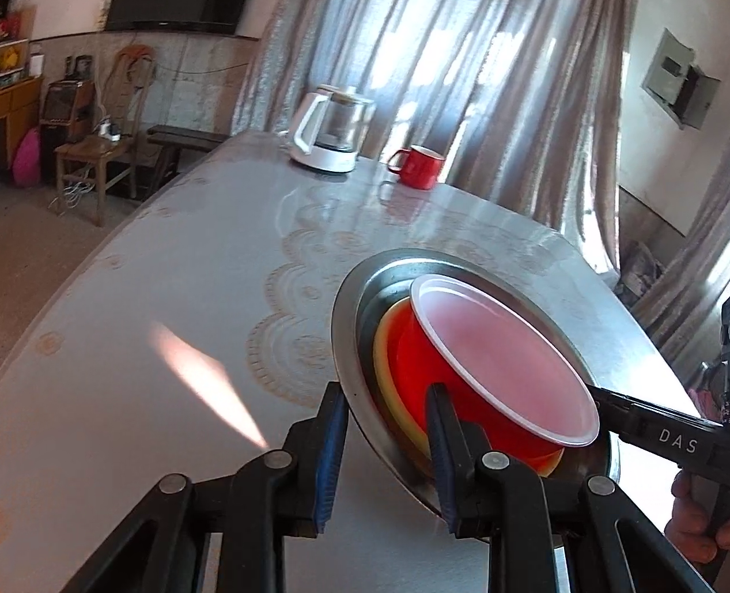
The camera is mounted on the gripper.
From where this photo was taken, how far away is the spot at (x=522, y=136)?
164.3 cm.
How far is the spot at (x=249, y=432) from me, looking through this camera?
22.2 cm.
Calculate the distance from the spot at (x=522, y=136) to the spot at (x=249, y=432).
195.3 cm.
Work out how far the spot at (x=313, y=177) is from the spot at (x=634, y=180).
257.0 cm.
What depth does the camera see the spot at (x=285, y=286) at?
35.9 cm.
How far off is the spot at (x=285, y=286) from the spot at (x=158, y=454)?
21.5 cm.
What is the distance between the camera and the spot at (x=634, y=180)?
197.2 cm.
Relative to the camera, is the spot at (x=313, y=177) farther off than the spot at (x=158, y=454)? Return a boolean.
True
